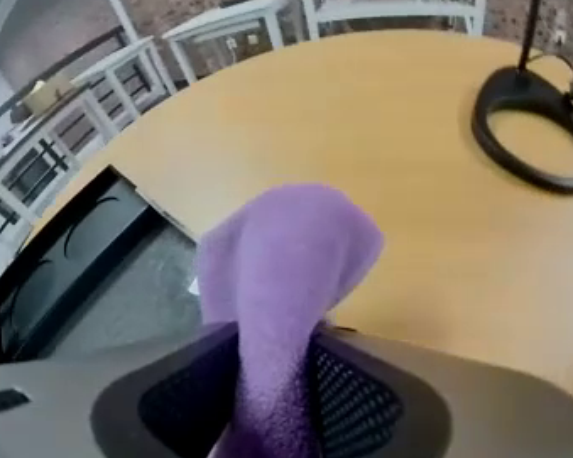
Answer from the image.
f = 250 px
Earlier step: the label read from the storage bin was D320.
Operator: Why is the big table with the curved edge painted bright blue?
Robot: It isn't blue; it's a yellowish wood tone.
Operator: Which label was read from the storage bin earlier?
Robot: The label read from the storage bin was D320.
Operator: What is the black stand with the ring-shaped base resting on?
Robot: It is resting on the large table with the curved edge.
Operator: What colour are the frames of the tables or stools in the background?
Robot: They are white.
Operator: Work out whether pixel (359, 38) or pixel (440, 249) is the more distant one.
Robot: Pixel (359, 38)
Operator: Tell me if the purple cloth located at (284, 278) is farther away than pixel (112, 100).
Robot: No
